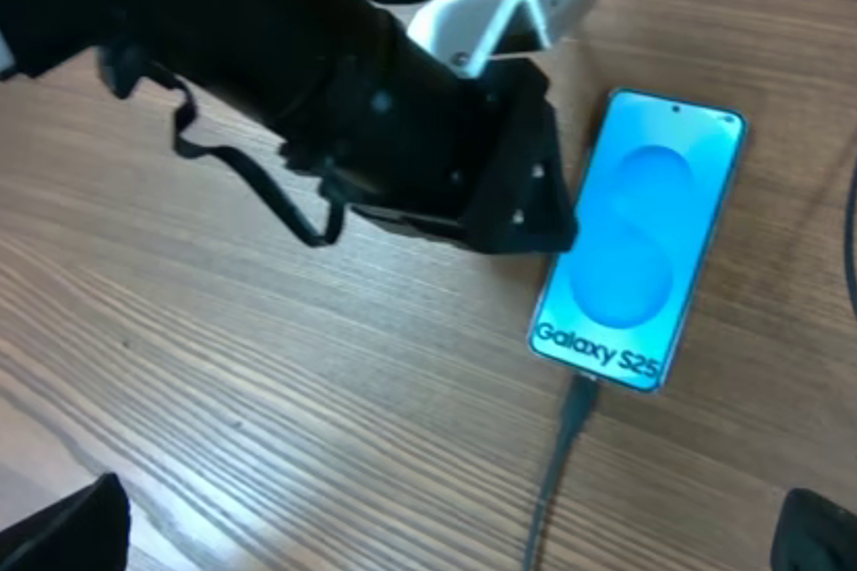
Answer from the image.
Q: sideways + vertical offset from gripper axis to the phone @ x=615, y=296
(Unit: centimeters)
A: Right by 8.2 centimeters and down by 8.1 centimeters.
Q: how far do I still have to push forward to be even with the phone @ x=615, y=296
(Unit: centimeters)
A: 23.4 centimeters.
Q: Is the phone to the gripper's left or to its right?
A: Right.
